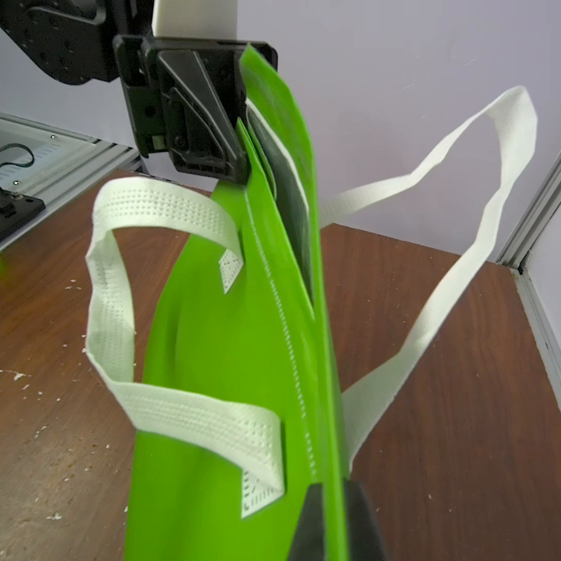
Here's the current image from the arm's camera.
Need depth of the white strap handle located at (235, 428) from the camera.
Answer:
Roughly 120 mm
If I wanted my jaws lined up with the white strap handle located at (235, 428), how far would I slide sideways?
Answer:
Left by 29 mm
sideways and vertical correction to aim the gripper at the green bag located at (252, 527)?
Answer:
Left by 23 mm, then down by 28 mm
